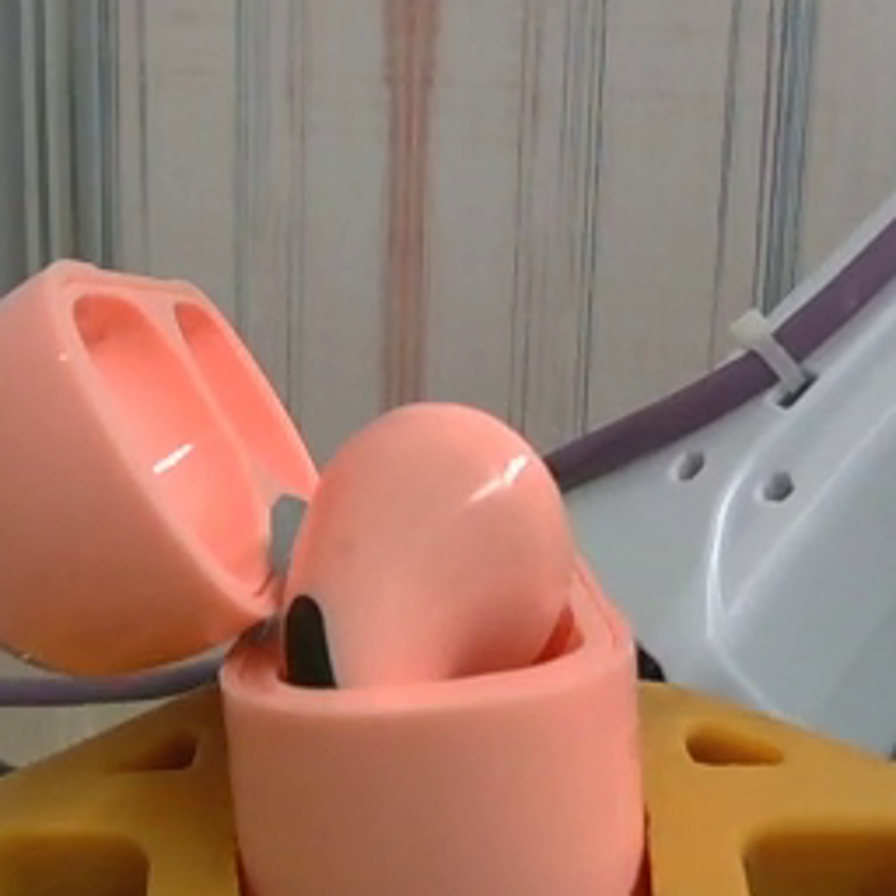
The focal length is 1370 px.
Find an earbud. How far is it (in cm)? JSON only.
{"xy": [428, 575], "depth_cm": 6.8}
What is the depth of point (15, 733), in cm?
71.4
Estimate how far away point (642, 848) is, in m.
0.071
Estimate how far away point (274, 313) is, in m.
0.888
